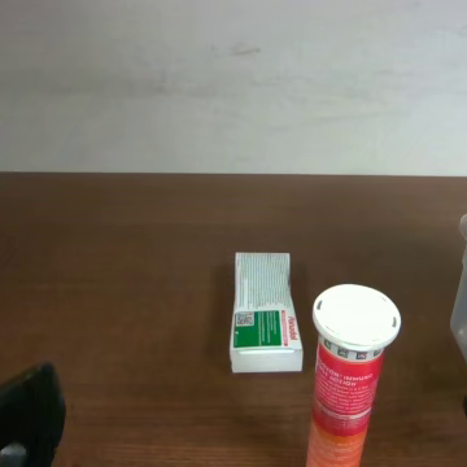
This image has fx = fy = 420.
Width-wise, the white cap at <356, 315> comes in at 3.4 centimeters.
